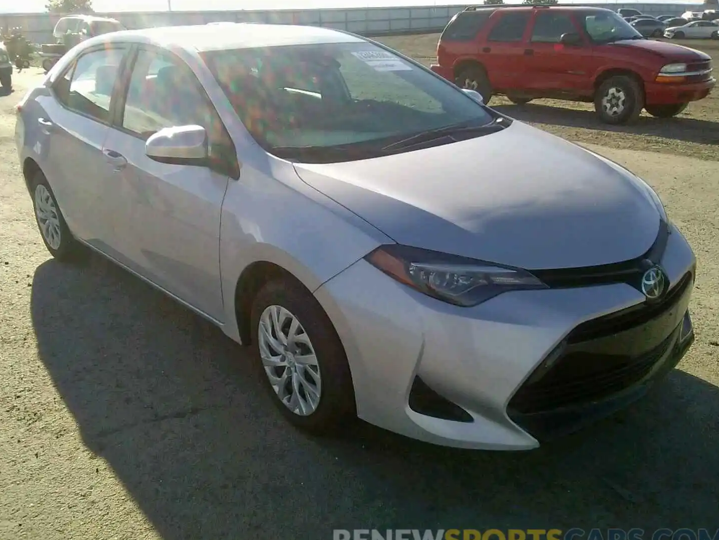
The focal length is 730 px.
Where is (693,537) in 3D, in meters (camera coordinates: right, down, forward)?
(1.20, 0.96, 2.66)

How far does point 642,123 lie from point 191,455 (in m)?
10.6

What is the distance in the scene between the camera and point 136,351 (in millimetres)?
4078

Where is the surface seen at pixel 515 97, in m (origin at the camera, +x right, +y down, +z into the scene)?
(2.82, -3.12, 13.35)

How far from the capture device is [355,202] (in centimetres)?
290

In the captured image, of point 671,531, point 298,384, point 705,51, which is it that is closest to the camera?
point 671,531

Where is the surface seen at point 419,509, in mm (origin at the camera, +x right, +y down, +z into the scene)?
(229, 920, 2817)

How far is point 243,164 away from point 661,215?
1.88 m

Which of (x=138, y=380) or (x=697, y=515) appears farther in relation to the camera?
(x=138, y=380)

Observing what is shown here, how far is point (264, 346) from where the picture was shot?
3.33 metres

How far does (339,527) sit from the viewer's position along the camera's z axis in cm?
273

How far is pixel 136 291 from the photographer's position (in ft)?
16.0

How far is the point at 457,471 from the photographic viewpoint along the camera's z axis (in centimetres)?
304

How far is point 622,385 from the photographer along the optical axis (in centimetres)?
283

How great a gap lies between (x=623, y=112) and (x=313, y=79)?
29.1 ft

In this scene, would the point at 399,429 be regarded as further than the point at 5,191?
No

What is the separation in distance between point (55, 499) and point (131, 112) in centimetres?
215

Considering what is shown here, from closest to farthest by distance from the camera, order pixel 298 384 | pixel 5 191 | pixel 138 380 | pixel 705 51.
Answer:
pixel 298 384 → pixel 138 380 → pixel 5 191 → pixel 705 51

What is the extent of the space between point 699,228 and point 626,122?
5.97m

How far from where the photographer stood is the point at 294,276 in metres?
2.99

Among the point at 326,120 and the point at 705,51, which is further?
the point at 705,51

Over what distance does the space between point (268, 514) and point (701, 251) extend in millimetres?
4115

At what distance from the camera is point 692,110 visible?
13141 millimetres
